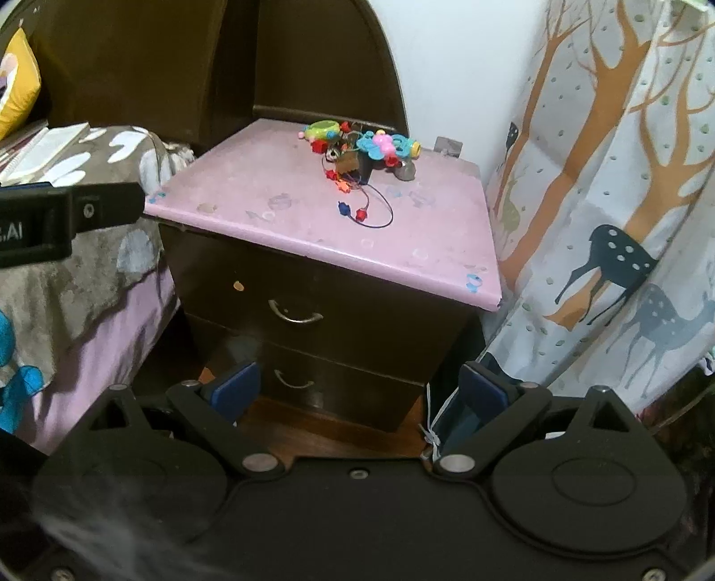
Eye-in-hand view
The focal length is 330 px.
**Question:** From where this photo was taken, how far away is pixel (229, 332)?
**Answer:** As far as I can tell, pixel (229, 332) is 53.3 centimetres from the camera.

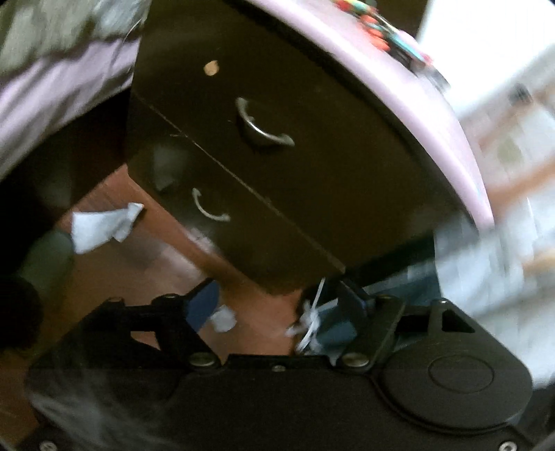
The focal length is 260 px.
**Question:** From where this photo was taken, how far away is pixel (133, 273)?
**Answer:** As far as I can tell, pixel (133, 273) is 43.1 centimetres from the camera.

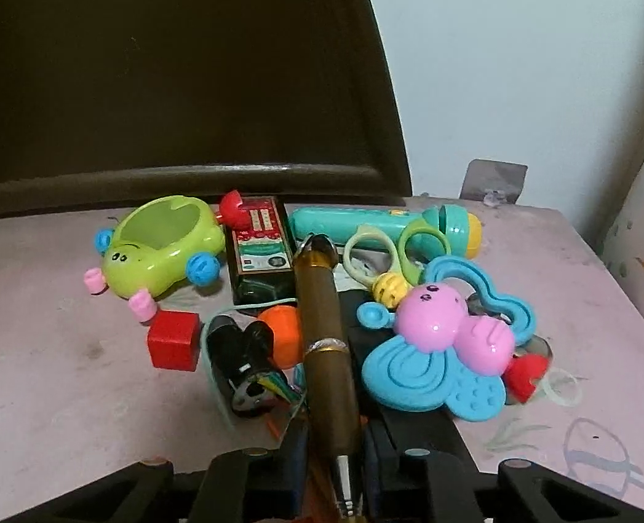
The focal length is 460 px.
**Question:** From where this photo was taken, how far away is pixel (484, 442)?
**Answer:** As far as I can tell, pixel (484, 442) is 17.6 centimetres from the camera.

